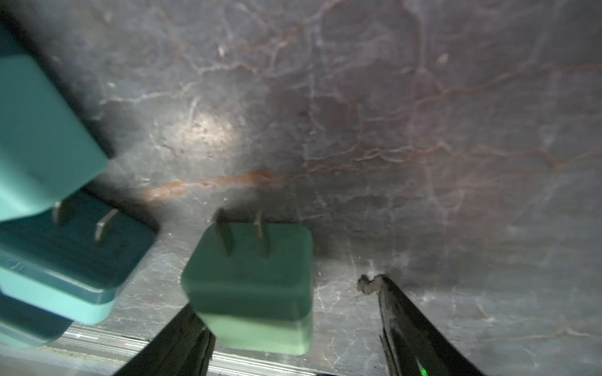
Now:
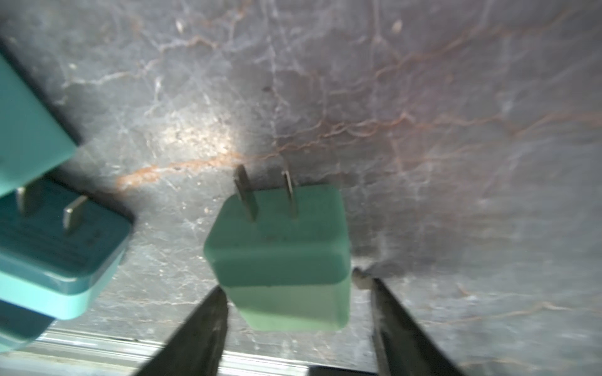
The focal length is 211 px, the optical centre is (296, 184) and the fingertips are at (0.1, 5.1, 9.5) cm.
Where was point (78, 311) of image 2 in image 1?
[101, 317]
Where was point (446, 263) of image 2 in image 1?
[469, 285]
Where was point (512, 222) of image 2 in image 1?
[542, 250]
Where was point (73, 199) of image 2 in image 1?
[104, 212]
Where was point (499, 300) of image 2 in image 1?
[519, 323]
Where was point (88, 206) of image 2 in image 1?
[117, 218]
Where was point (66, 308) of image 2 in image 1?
[90, 315]
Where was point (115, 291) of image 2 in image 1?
[132, 294]
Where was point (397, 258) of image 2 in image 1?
[418, 279]
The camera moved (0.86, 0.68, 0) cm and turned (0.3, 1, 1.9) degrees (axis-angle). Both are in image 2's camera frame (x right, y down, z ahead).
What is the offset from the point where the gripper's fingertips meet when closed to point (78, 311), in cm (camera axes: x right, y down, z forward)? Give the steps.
Same point in image 1: (101, 317)
Lens distortion: small
Without the rotation = (101, 317) rotated by (-0.3, -1, -1.9) degrees = (98, 327)
Shift in x = 98 − 78 = 20 px
Pixels from centre = 98 − 296 = -198 px
Depth = (focal length × move right − pixels from centre × move ahead) / shift = (211 × 0.86 − (-198) × 0) / 20 = (181.46 − 0) / 20 = 181.46 / 20 = 9.1 cm
Right of the camera ≈ -9.5 cm
Down from the camera ≈ 5.1 cm
Offset = (right, down, depth) − fingertips = (-9.5, 5.1, 9.1) − (0.1, 5.1, 9.5) = (-9.6, 0.0, -0.4) cm
Between the fingers? no
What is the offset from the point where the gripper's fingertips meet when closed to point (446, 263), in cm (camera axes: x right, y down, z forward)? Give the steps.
Same point in image 1: (469, 285)
Lens distortion: small
Without the rotation = (469, 285) rotated by (-0.3, -1, -1.9) degrees = (467, 279)
Shift in x = 467 − 446 = 21 px
Pixels from centre = 467 − 296 = 171 px
Depth = (focal length × move right − pixels from centre × move ahead) / shift = (211 × 0.86 − 171 × 0) / 21 = (181.46 − 0) / 21 = 181.46 / 21 = 8.6 cm
Right of the camera ≈ 6.1 cm
Down from the camera ≈ 3.0 cm
Offset = (right, down, depth) − fingertips = (6.1, 3.0, 8.6) − (0.1, 5.1, 9.5) = (6.0, -2.1, -0.9) cm
Between the fingers? no
